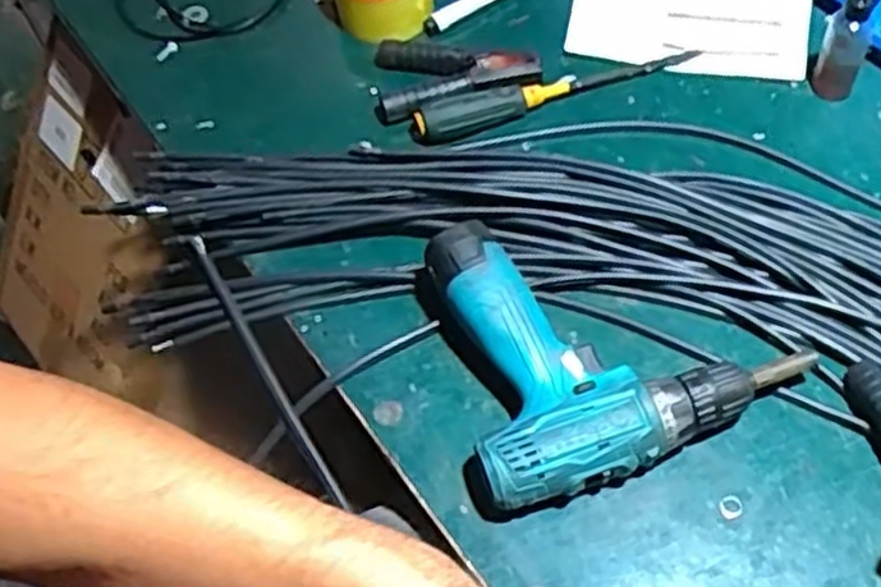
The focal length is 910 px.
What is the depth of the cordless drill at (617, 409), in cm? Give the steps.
Edge pixels: (426, 250), (816, 360)
Physical span across the line of sight ≈ 27.6 cm
Span in the image = sqrt((816 - 426)^2 + (360 - 250)^2) = 405 px
Distance from the camera = focal length * physical span / span in the image = 910 * 27.6 / 405 = 62.0 cm
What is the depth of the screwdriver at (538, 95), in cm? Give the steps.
Edge pixels: (411, 137), (698, 51)
Physical span across the line of sight ≈ 25.1 cm
Span in the image = sqrt((698 - 411)^2 + (137 - 51)^2) = 300 px
Distance from the camera = focal length * physical span / span in the image = 910 * 25.1 / 300 = 76.1 cm
